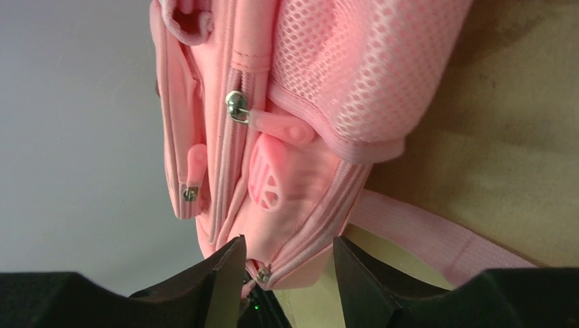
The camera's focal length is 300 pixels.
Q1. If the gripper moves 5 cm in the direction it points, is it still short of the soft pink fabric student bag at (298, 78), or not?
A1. no

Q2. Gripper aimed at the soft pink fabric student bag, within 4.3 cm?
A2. no

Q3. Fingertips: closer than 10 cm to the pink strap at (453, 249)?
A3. yes

